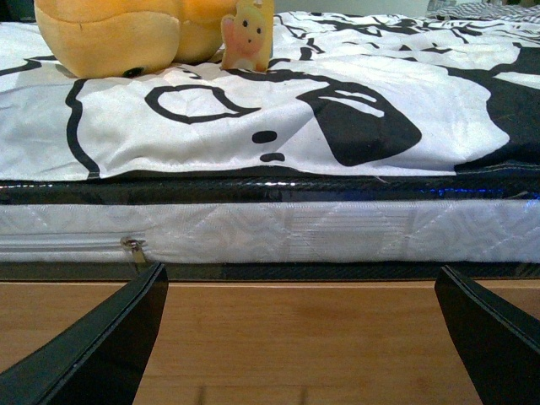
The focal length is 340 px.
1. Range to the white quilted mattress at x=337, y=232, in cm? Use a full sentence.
From the lens, the white quilted mattress at x=337, y=232 is about 23.1 cm away.
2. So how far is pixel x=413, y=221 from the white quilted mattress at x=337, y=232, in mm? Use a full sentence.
The vector from pixel x=413, y=221 to the white quilted mattress at x=337, y=232 has a length of 52 mm.
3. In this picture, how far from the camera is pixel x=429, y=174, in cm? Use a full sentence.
Pixel x=429, y=174 appears at a camera distance of 22.1 cm.
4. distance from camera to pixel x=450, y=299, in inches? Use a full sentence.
Seen from the camera, pixel x=450, y=299 lies at a depth of 3.6 in.
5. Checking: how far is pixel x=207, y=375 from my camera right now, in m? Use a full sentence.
Pixel x=207, y=375 appears at a camera distance of 0.305 m.
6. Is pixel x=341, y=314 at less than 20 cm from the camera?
nope
